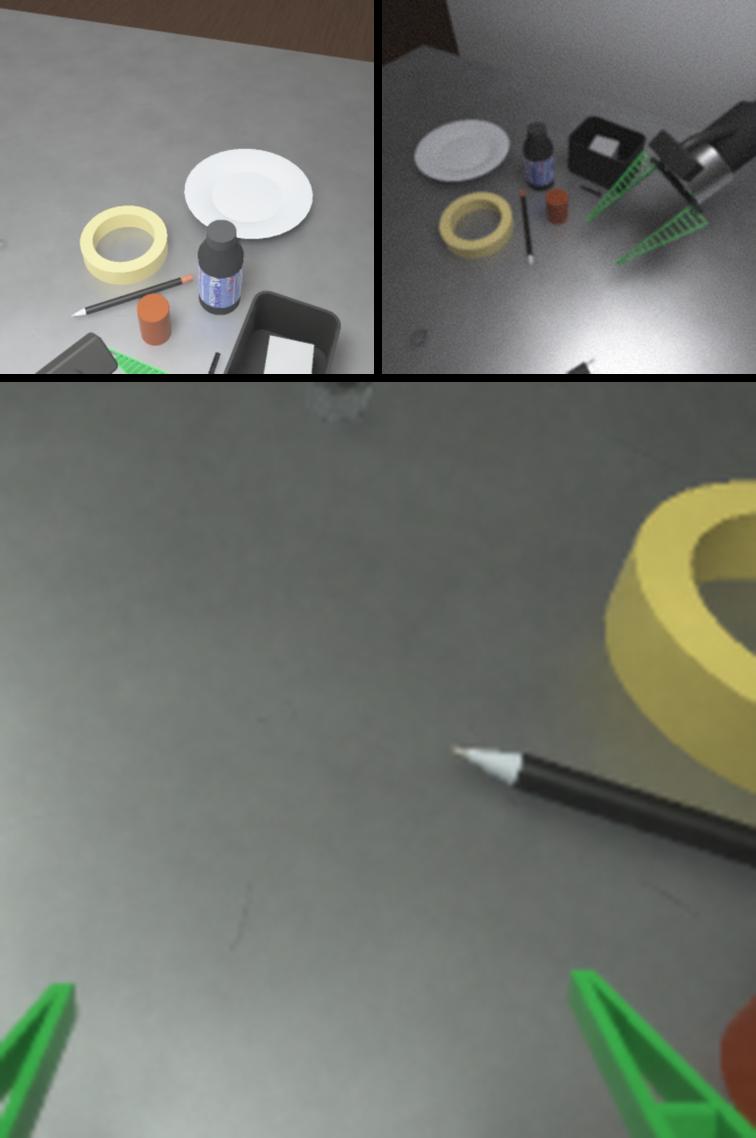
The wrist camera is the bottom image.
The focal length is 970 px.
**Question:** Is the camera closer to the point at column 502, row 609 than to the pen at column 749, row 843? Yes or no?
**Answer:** No.

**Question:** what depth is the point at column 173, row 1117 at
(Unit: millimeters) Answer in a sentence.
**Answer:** From the lens, the point at column 173, row 1117 is about 170 millimeters away.

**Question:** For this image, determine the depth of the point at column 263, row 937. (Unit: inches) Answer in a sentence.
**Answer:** In camera coordinates, the point at column 263, row 937 has a depth of 7.7 inches.

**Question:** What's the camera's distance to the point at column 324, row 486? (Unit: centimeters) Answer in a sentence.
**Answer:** Relative to the camera, the point at column 324, row 486 sits at a depth of 29.8 centimeters.

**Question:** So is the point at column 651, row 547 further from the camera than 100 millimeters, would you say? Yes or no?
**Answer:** Yes.

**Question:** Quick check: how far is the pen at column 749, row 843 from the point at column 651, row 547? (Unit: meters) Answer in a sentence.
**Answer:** The Euclidean distance from the pen at column 749, row 843 to the point at column 651, row 547 measures 0.084 meters.

